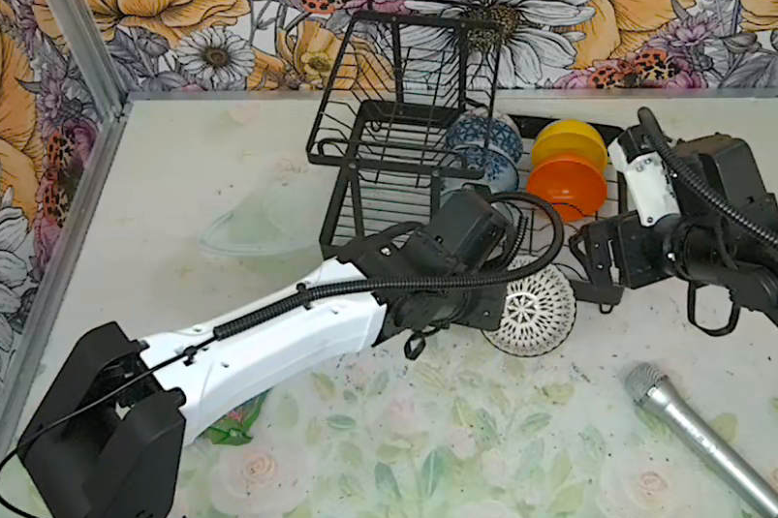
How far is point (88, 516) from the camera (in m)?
0.440
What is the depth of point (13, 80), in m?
0.992
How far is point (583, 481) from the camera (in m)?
0.847
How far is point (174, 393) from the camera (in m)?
0.454
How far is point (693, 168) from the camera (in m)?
0.585
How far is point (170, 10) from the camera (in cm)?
115.2
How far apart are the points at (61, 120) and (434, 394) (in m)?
0.703
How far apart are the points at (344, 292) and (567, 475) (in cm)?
45.5
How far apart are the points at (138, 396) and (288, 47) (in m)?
0.801
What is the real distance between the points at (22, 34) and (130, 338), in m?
0.722
